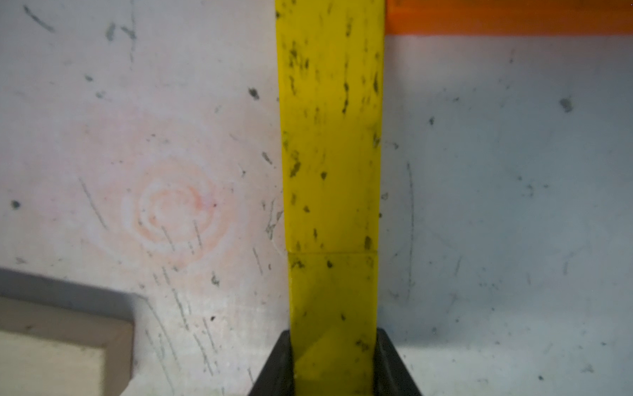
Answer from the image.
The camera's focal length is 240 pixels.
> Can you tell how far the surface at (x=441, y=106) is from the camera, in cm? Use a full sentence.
The distance from the camera to the surface at (x=441, y=106) is 7.9 centimetres.
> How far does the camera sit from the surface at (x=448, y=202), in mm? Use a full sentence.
From where the picture was taken, the surface at (x=448, y=202) is about 85 millimetres away.
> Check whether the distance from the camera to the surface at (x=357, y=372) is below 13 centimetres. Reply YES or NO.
YES
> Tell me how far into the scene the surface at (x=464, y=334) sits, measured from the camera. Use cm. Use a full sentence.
The surface at (x=464, y=334) lies at roughly 9.4 centimetres from the camera.
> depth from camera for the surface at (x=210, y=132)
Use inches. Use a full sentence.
From where the picture was taken, the surface at (x=210, y=132) is about 3.3 inches away.
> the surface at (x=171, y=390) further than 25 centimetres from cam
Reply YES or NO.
NO
